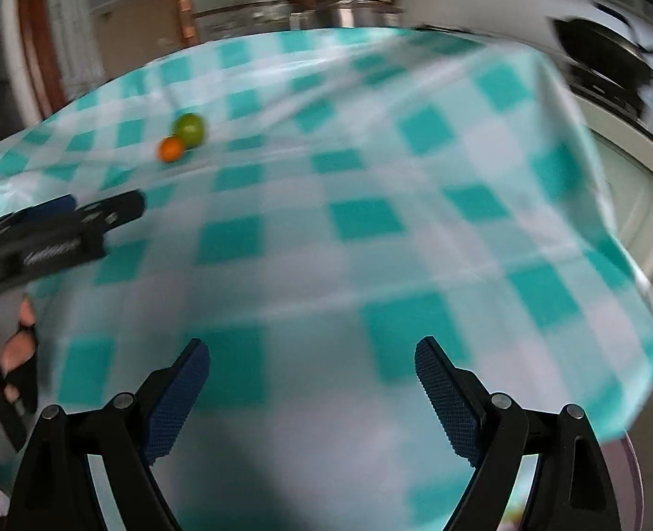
does the point at (430, 40) exceed 0.2 metres in distance from the camera
Write 1 for yes and 0 for no. 1
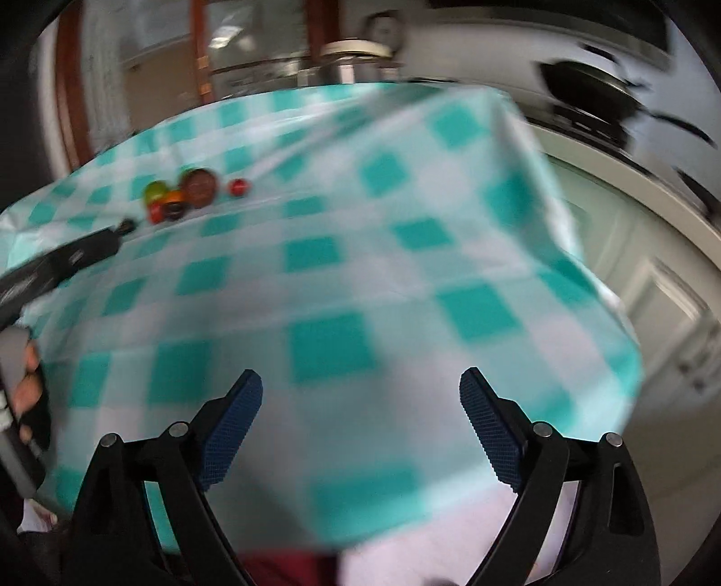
does the point at (288, 324) exceed 0.36 metres in distance from the camera
Write 1 for yes and 0 for no. 0
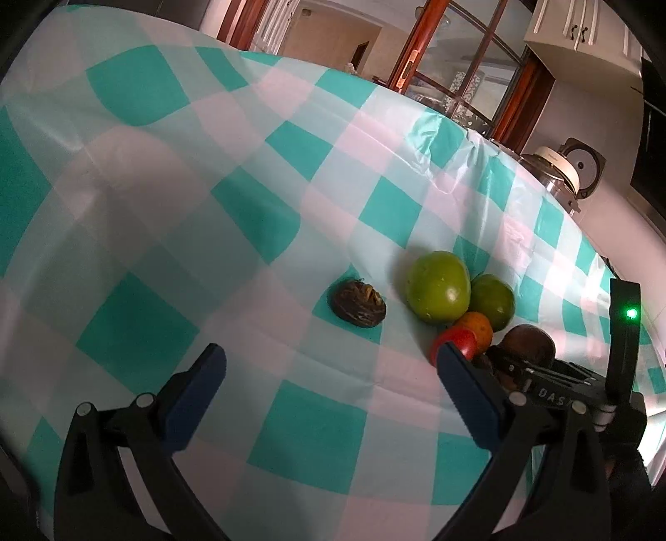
does the point at (283, 335) exceed 0.07 metres in distance from the camera
Write 1 for yes and 0 for no. 1
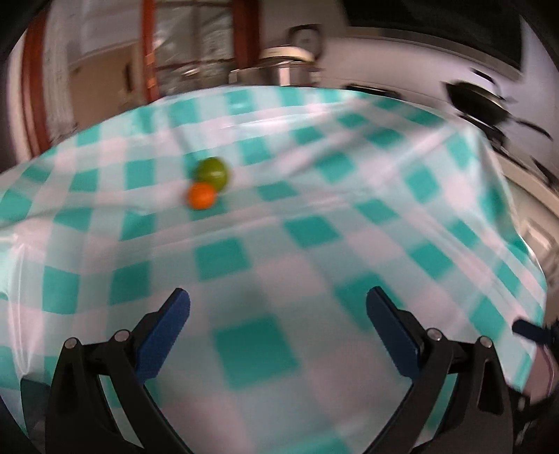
does the point at (333, 326) exceed 0.28 metres in distance from the camera
Write 1 for yes and 0 for no. 0
